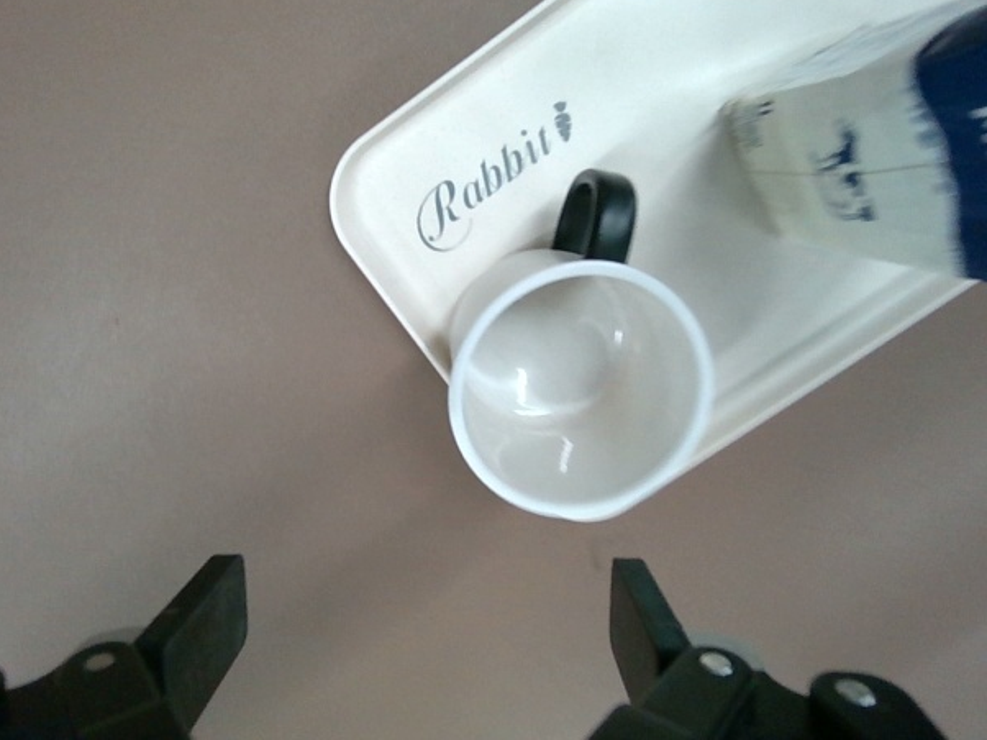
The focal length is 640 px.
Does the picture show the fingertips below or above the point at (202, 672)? The fingertips appear above the point at (202, 672) in the picture.
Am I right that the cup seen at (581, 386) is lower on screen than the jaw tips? No.
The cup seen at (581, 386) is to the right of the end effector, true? Yes.
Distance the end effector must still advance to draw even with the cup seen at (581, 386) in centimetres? About 15.6 cm along the axis.
